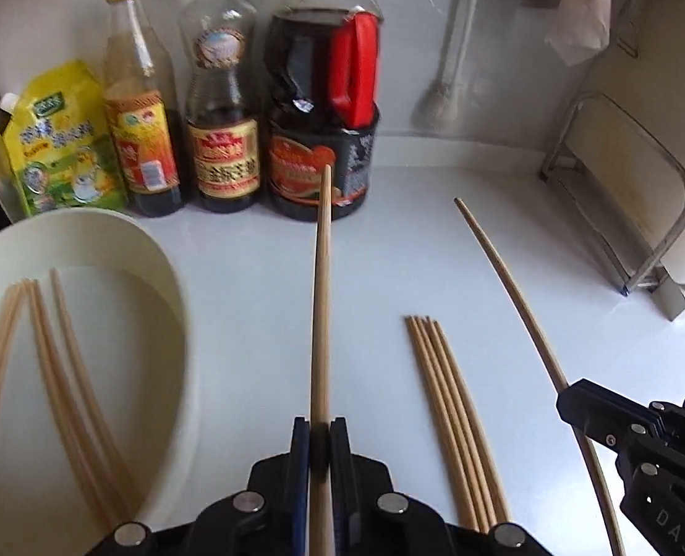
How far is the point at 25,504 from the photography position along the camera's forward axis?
14.5cm

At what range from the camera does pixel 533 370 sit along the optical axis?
0.928 ft

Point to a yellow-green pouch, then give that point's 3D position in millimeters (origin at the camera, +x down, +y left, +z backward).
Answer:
[57,143], at (-153, 285, -291)

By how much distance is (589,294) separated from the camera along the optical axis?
0.350m

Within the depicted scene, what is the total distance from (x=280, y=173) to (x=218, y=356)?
0.169m

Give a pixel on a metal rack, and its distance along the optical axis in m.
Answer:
[629,198], 0.341 m

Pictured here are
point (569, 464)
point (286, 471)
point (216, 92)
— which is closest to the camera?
point (286, 471)

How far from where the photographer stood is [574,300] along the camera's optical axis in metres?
0.341

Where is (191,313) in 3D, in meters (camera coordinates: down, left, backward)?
(0.017, 0.079, -0.189)

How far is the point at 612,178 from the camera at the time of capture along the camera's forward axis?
36.2 centimetres

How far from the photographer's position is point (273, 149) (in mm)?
317

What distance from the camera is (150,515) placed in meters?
0.122

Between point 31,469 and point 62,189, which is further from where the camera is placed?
point 62,189

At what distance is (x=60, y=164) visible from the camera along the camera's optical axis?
30.2 cm

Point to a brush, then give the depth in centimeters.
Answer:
(444, 99), 37.7 centimeters

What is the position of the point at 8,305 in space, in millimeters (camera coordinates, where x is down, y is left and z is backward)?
(11, 288, -233)

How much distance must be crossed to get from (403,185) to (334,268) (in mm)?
155

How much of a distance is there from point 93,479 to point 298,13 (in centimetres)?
34.5

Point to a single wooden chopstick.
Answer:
[321, 303]

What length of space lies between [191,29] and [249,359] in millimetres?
258

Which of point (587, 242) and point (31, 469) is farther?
point (587, 242)
